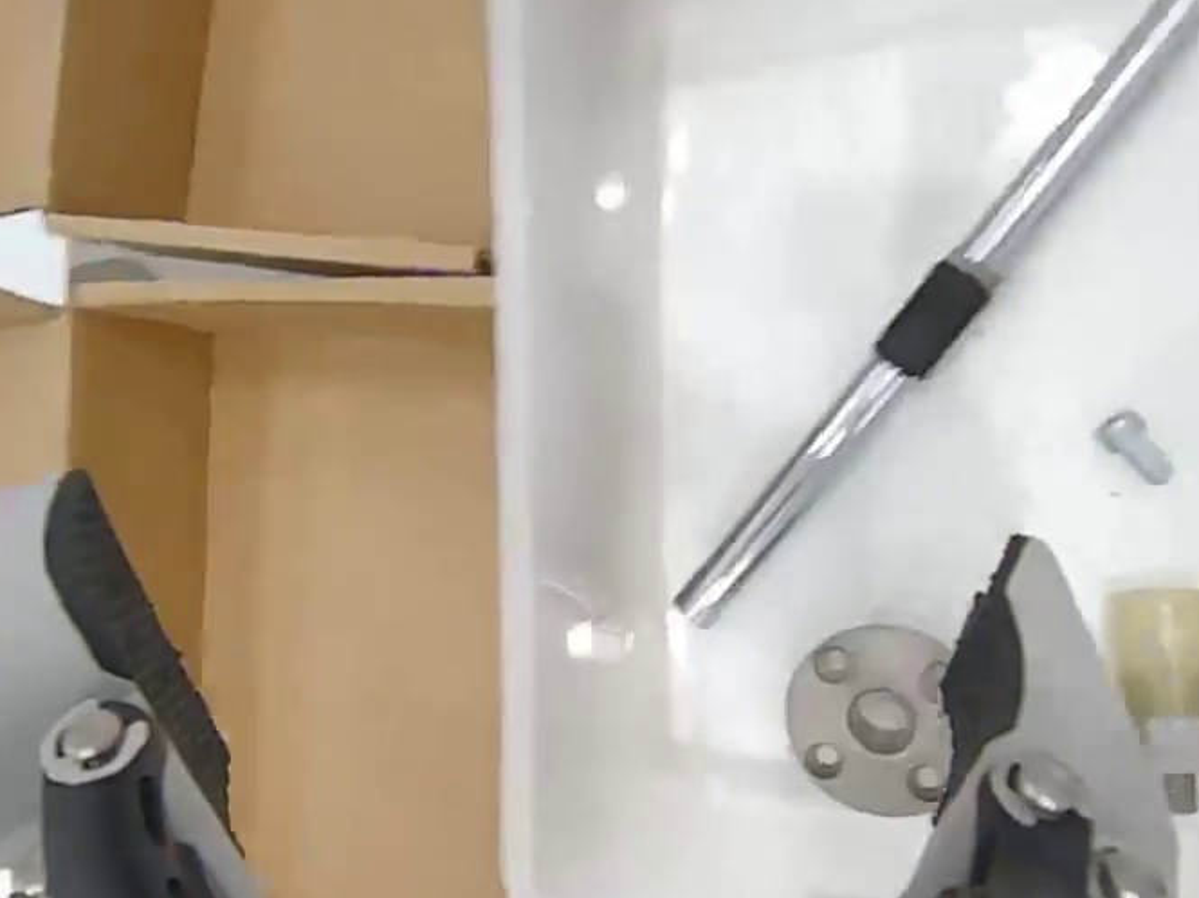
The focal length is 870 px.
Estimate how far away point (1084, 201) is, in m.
0.241
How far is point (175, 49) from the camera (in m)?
0.385
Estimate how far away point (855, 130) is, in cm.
26.8
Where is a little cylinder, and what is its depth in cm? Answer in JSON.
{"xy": [1158, 639], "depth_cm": 22.8}
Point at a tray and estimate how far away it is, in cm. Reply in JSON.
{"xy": [523, 256], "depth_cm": 24.3}
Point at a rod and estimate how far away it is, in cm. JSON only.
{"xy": [949, 307], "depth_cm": 24.2}
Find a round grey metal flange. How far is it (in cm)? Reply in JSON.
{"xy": [869, 720], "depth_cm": 24.8}
